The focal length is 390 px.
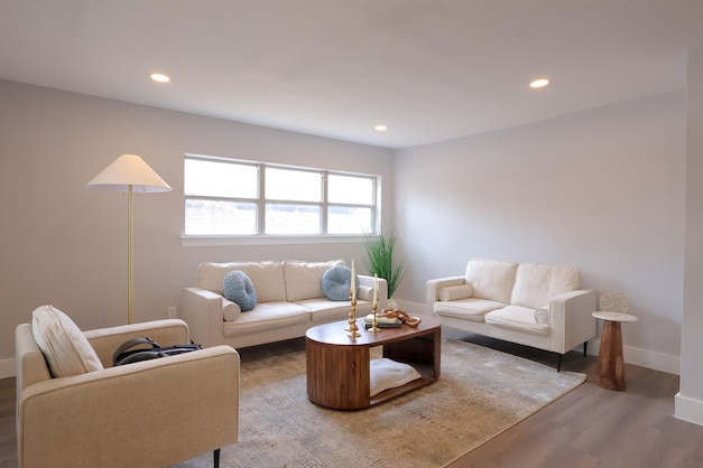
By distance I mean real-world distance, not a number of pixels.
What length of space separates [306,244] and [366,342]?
2.52 meters

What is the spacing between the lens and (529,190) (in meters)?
4.41

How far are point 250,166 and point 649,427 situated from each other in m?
4.34

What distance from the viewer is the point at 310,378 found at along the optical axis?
9.12ft

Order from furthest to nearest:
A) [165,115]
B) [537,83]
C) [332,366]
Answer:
[165,115]
[537,83]
[332,366]

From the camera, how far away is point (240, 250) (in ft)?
14.6

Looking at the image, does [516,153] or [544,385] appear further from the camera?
[516,153]

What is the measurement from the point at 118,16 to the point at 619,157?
13.8 ft

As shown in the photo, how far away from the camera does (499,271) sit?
440cm

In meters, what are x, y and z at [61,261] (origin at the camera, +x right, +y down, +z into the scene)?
(-2.56, 0.24, 3.39)

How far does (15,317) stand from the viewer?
322 cm

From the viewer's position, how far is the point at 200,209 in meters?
4.28

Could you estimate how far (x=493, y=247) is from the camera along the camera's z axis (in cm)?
475

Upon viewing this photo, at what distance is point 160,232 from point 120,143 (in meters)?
0.92

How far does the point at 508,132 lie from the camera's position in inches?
181

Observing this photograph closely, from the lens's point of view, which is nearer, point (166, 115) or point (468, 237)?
point (166, 115)

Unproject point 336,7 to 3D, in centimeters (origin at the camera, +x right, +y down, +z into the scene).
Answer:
(-8, -121, 206)

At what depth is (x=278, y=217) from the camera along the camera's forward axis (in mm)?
4897

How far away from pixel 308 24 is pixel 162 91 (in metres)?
1.82

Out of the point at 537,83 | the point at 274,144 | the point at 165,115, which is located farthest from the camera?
the point at 274,144

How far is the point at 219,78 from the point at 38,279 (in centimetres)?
231

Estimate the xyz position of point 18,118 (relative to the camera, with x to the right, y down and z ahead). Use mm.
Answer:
(-2771, -966, 3198)

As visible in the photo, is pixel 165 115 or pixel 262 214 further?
pixel 262 214
